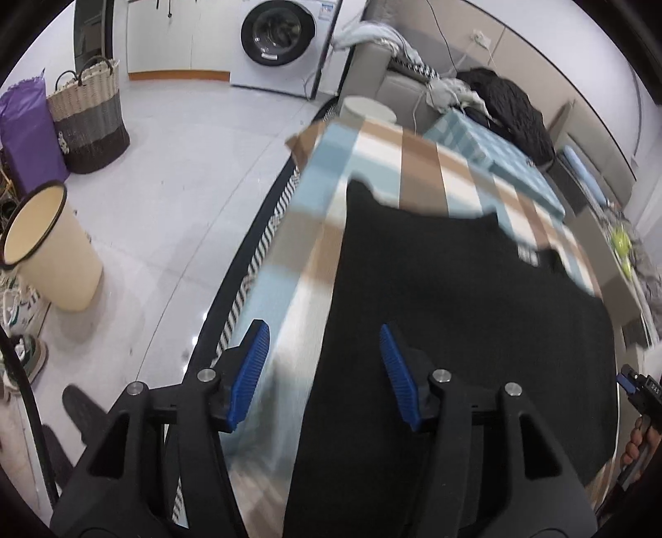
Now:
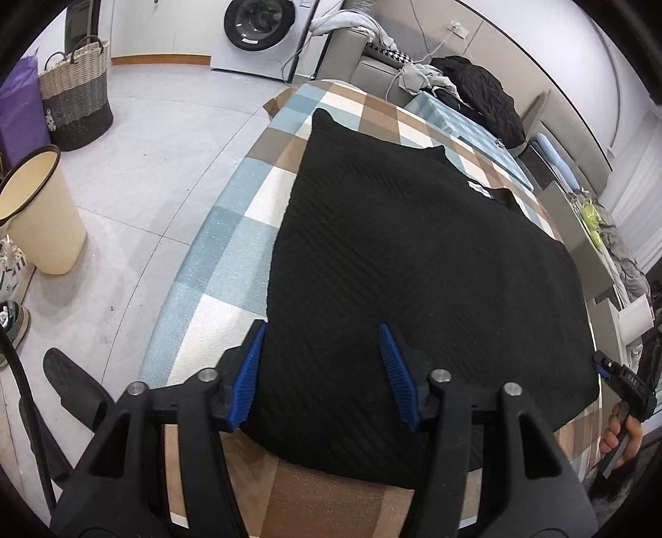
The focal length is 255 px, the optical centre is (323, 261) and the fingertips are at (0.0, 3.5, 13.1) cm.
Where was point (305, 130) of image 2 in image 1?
[339, 208]
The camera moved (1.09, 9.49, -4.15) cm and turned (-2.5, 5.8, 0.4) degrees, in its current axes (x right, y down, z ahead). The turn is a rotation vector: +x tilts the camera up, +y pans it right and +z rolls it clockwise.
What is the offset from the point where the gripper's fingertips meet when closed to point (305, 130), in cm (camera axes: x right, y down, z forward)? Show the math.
In image 1: (339, 208)
Lens distortion: too large to triangulate
Depth by eye: about 27.8 cm
Right of the camera: about -2.2 cm
Down from the camera: about -15.7 cm
From the fingertips = (right, down, depth) - fingertips = (-2.2, -15.7, 27.8) - (0.0, 3.5, 13.1) = (-2.2, -19.2, 14.7) cm
Between the fingers? no
